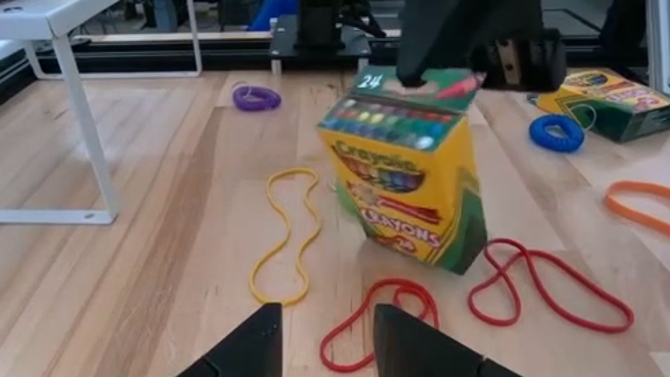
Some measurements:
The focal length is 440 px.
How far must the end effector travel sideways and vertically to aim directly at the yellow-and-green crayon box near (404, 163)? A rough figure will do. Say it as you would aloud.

Forty-five millimetres to the right / twenty-two millimetres up.

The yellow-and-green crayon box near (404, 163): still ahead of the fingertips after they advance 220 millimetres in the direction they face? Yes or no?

No.

